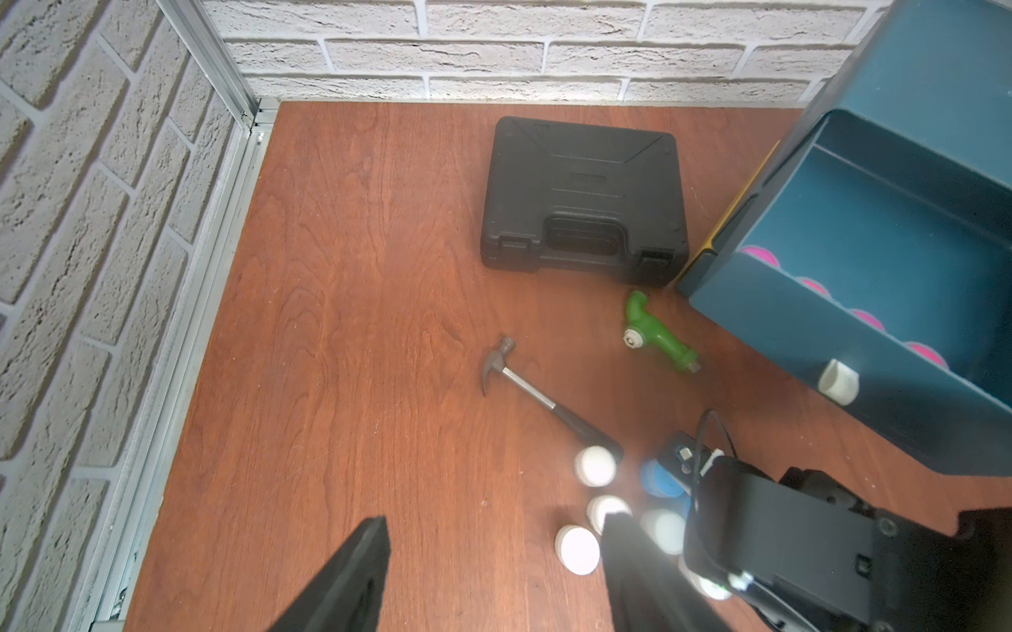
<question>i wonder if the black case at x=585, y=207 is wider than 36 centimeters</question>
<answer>nope</answer>
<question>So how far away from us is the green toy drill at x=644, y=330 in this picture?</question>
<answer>Close to 40.0 centimeters.</answer>
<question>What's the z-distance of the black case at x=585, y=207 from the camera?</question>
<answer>It's about 40.9 centimeters away.</answer>
